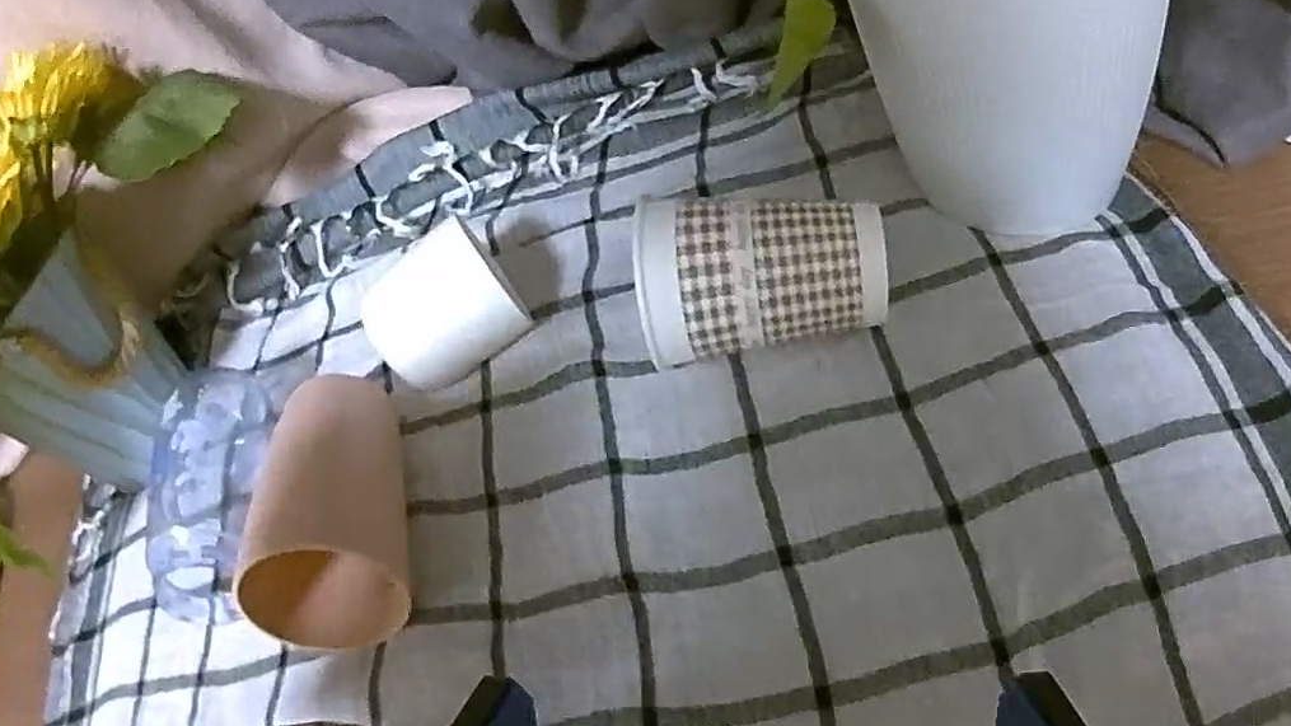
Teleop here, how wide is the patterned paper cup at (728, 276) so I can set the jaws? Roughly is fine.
Best guess: 6 centimeters.
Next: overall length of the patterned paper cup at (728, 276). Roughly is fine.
I'd guess 9 centimeters.
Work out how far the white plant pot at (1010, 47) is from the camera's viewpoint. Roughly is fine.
Around 24 centimeters.
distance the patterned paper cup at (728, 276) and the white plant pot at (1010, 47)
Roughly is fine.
Close to 13 centimeters.
